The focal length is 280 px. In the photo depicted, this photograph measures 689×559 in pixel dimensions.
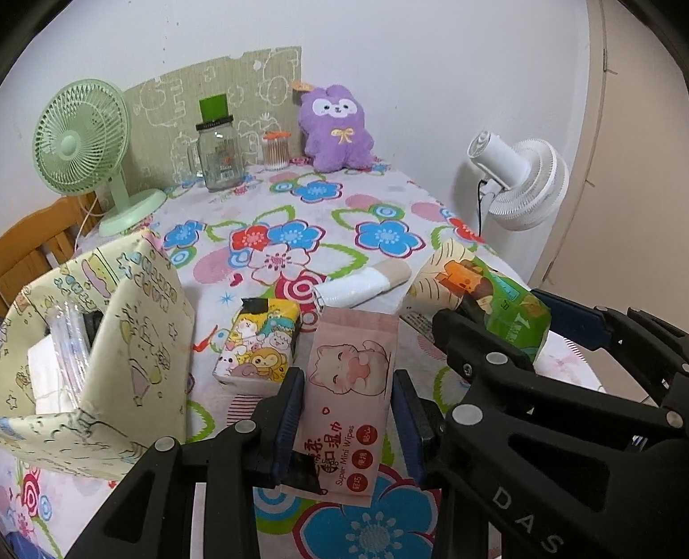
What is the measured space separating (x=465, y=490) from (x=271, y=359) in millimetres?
143

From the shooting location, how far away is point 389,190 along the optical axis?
42.7 cm

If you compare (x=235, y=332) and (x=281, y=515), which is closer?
(x=281, y=515)

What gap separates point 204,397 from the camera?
166mm

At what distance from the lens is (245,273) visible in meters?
0.269

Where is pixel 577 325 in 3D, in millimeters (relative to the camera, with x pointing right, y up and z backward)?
(113, -19, -96)

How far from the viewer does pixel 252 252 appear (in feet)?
0.968

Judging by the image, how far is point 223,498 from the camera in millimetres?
42

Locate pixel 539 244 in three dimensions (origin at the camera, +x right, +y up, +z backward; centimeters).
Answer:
(89.6, 18.6, -102.9)

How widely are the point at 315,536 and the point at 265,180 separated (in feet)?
1.702

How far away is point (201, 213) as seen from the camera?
1.292 feet

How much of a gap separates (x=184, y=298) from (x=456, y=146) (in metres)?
0.774

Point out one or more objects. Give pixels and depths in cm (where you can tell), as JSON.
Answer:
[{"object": "glass jar", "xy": [219, 154]}, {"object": "yellow cartoon tissue pack", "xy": [257, 345], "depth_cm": 17.4}, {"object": "purple plush", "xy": [335, 127], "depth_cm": 46.6}, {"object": "white rolled cloth", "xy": [359, 287], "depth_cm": 22.6}, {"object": "cotton-swab pot", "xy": [277, 151], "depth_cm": 50.7}, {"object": "green desk fan", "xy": [88, 154]}]

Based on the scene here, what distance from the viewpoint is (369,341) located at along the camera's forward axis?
122 millimetres

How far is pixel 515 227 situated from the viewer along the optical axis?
1.988 feet

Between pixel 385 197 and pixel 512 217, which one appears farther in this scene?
pixel 512 217

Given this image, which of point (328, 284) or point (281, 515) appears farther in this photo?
point (328, 284)

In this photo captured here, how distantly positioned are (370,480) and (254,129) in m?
0.646
